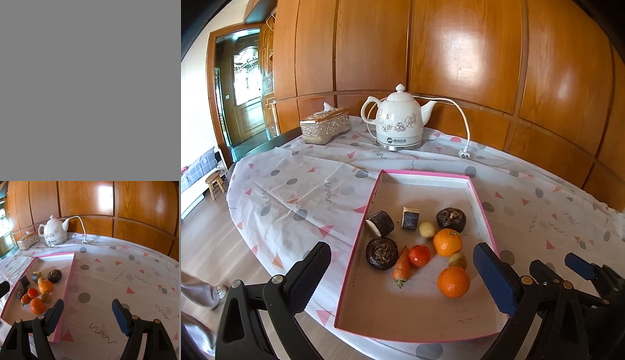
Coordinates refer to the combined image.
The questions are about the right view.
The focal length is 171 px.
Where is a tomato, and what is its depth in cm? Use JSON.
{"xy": [419, 256], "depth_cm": 19.9}
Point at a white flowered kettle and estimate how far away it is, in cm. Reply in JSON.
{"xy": [399, 122], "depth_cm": 44.6}
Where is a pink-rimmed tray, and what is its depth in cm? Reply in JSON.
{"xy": [372, 203], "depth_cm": 28.5}
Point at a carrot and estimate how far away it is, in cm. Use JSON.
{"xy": [403, 267], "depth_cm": 18.9}
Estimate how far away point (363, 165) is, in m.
0.41
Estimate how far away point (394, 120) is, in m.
0.45
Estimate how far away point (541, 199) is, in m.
0.35
